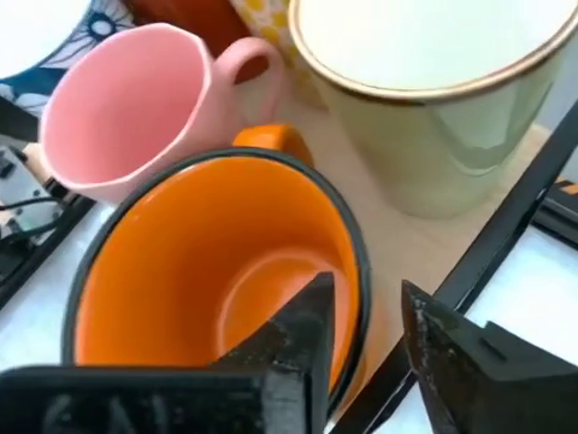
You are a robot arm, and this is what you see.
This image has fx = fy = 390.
Operator: Is the blue-and-white floral mug at pixel (31,36) beyond where the jaws end up after a 8.9 cm advance along their pointing direction? Return JSON.
Robot: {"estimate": true}
Operator: Is the robot's tool lined up with the handle at pixel (278,138), allowing 2.6 cm of error? Return JSON.
Robot: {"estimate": false}
Operator: I need to center on the orange mug at pixel (230,229). Shift left or right? Return JSON.
Robot: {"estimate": "left"}
Operator: Is the blue-and-white floral mug at pixel (31,36) located at the right of the gripper, in this picture? Return JSON.
Robot: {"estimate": false}
Operator: What about the yellow spotted mug at pixel (263,22), within 9.1 cm of the jaw tips? Return JSON.
Robot: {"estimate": false}
Operator: From where the fingers are now, what move reaches the cream mug at pixel (436,68)? Give all three directions. I need it in cm. Return JSON. Use signs: + is right and down and forward.
Robot: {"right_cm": 2.1, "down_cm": -5.7, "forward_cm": 2.3}
